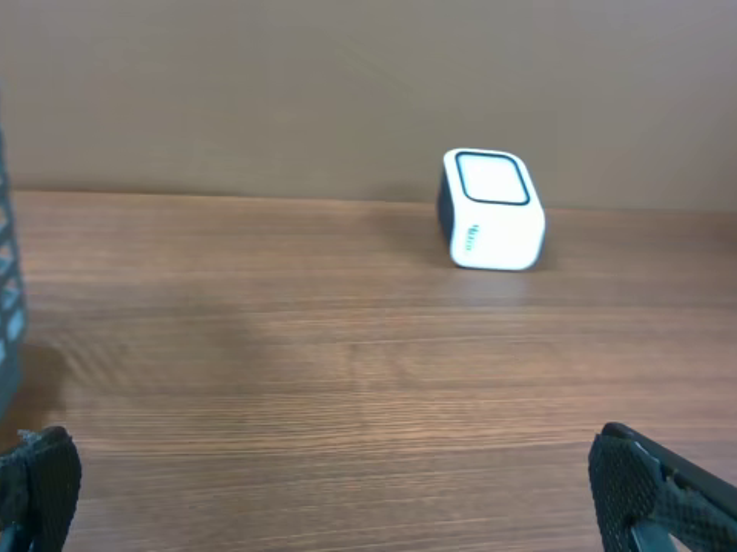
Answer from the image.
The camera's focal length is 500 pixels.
depth to the spot at pixel x=63, y=82:
50.9 cm
farther of the spot at pixel x=249, y=469 and the spot at pixel x=599, y=141:
the spot at pixel x=599, y=141
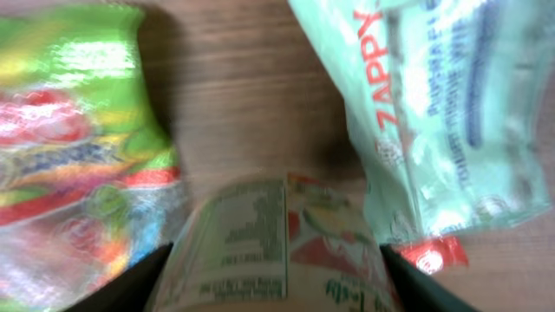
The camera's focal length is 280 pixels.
depth to the spot at pixel x=159, y=22:
9.9 cm
farther of the spot at pixel x=411, y=138 and the spot at pixel x=269, y=144:
the spot at pixel x=269, y=144
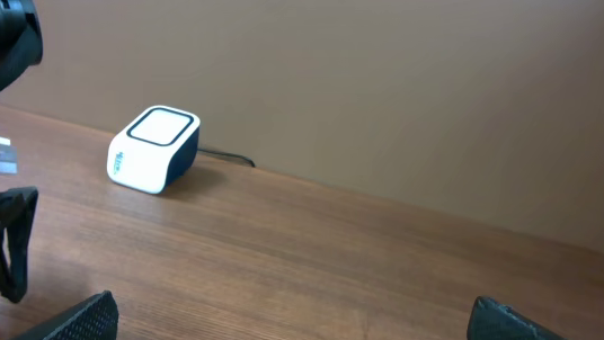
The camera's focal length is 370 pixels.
depth to the spot at pixel x=47, y=47:
61.3 cm
farther of the spot at pixel x=106, y=112 and the spot at pixel x=384, y=32:
the spot at pixel x=106, y=112
